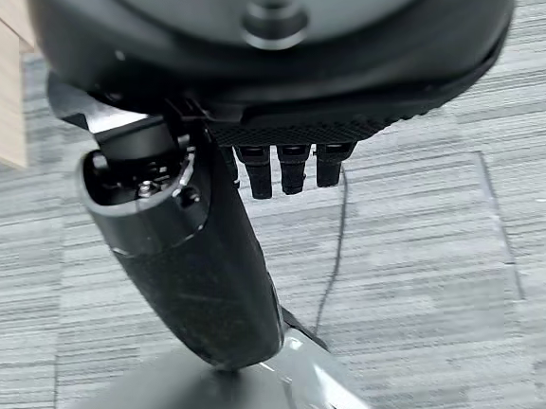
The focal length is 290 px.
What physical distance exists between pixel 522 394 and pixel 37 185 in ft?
4.076

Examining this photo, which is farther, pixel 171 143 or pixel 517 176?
pixel 517 176

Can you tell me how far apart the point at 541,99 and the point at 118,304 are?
43.73 inches

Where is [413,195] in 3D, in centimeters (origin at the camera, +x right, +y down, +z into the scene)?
(32.2, -2.0, 67.2)

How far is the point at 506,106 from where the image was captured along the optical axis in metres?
0.703

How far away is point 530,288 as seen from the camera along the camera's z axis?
1.993 feet

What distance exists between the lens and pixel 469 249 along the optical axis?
2.071 feet

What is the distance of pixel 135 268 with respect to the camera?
0.073 m

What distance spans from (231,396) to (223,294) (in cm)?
14.6

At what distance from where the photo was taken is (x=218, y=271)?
0.260 ft

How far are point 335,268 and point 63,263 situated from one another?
670 mm

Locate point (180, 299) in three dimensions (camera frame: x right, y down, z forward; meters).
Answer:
(-0.027, 0.028, 0.082)

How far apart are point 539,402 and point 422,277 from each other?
0.317m

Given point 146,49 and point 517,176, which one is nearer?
point 146,49

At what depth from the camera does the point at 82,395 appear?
0.621 meters

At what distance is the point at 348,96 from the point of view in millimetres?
62

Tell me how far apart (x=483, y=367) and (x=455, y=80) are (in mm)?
738

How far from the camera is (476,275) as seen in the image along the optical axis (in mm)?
620

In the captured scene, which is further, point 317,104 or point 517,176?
point 517,176

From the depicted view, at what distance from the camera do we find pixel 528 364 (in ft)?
1.893

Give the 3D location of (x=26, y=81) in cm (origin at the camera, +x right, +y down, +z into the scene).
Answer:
(-78.3, -38.9, 88.5)
